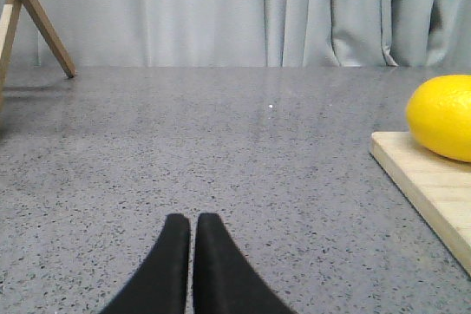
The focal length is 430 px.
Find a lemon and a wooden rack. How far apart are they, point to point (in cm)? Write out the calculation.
Lemon: at (444, 115), depth: about 31.3 cm
Wooden rack: at (0, 51), depth: about 42.3 cm
Gap in the image plane: about 37.7 cm
Depth gap = 42.3 - 31.3 = 11.0 cm
Distance = sqrt(gap in the image plane^2 + depth gap^2) = sqrt(37.7^2 + 11.0^2) = 39.3 cm
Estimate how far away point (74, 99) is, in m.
0.549
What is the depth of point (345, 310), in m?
0.219
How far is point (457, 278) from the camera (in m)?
0.239
